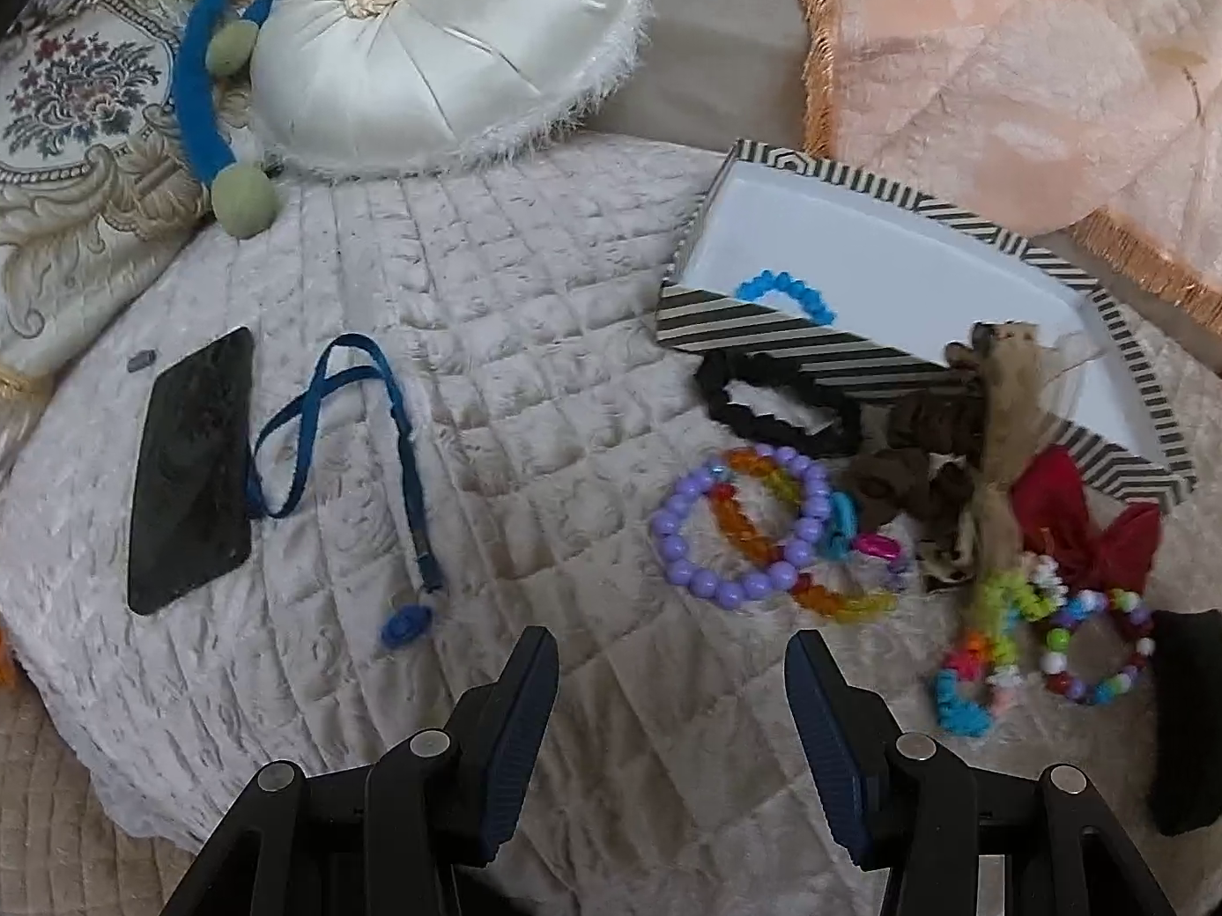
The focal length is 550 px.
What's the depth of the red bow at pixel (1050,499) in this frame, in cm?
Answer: 18.9cm.
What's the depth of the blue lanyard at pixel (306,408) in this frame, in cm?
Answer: 16.6cm.
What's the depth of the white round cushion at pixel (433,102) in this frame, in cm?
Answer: 29.2cm.
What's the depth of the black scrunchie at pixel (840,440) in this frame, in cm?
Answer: 22.1cm.
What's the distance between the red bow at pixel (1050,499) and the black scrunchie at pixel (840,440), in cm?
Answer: 9.8cm.
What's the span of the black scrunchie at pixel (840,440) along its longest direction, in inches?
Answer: 2.9in.
